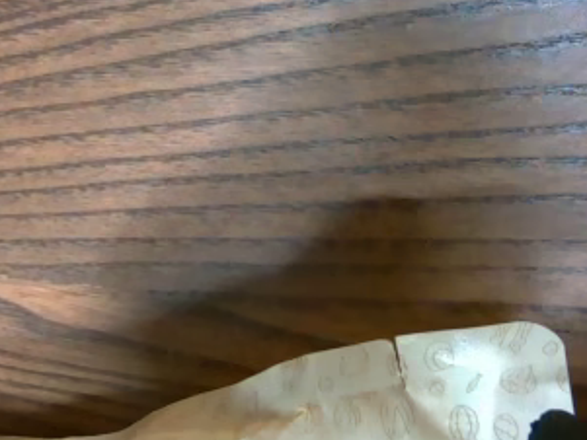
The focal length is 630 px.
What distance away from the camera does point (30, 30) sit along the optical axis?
0.497 feet

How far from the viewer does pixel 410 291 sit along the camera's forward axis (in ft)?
0.47

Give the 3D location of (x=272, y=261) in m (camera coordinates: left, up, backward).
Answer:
(0.005, -0.010, -0.150)

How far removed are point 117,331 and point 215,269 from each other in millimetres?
33

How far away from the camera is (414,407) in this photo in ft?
0.43

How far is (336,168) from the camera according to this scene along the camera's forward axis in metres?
0.14

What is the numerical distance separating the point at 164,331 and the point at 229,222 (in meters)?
0.03

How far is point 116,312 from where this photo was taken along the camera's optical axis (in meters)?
0.16

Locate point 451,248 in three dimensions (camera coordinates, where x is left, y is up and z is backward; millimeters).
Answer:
(-33, -6, -140)

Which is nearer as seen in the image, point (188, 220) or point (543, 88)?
point (543, 88)

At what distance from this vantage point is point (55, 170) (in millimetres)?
157

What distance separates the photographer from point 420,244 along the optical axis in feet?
0.46

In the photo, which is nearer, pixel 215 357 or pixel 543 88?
pixel 543 88

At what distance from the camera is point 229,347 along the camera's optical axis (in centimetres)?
15.6

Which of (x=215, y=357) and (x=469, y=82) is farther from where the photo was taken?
(x=215, y=357)

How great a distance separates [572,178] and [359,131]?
43mm

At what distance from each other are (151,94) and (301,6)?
4.1cm

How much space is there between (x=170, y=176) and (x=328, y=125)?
0.04 metres

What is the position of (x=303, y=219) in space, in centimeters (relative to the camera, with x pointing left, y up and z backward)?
(-0.2, 0.0, -14.6)

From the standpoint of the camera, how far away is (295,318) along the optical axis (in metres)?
0.15

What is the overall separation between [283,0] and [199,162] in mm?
41
